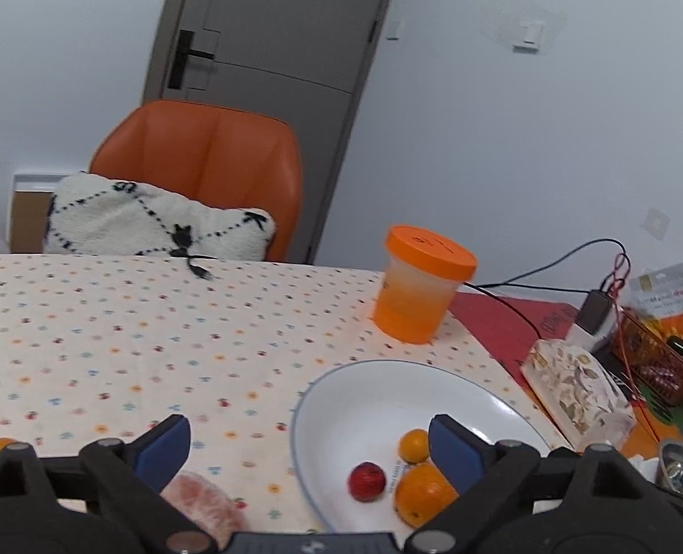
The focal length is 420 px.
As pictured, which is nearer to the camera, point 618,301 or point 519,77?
point 618,301

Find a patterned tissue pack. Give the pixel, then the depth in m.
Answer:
(577,393), 0.363 m

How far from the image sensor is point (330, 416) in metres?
0.274

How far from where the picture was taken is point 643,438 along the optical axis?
403 mm

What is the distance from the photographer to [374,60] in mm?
1631

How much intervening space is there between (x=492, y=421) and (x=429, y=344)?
154mm

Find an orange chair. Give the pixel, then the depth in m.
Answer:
(203, 165), 0.876 m

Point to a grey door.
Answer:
[271,19]

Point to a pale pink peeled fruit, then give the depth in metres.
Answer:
[206, 511], 0.184 metres

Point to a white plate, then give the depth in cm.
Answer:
(372, 390), 31.2 cm

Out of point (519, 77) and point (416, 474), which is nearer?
point (416, 474)

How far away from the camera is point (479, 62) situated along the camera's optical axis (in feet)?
3.682

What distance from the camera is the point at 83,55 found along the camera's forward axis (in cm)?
115.5

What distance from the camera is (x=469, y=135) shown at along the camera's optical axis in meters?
1.173

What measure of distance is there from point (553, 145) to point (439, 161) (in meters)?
0.431

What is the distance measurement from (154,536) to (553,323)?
2.457 feet

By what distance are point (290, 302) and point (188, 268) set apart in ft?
0.417

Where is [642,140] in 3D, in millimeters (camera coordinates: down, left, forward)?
(-315, -656, 704)

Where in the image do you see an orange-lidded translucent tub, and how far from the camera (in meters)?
[423,289], 0.425 meters

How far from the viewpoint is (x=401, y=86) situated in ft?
4.806

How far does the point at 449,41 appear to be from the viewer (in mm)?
1235

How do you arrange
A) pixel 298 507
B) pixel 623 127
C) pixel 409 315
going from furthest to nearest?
1. pixel 623 127
2. pixel 409 315
3. pixel 298 507

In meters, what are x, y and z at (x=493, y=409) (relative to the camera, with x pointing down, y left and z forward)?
(0.106, -0.127, 0.317)
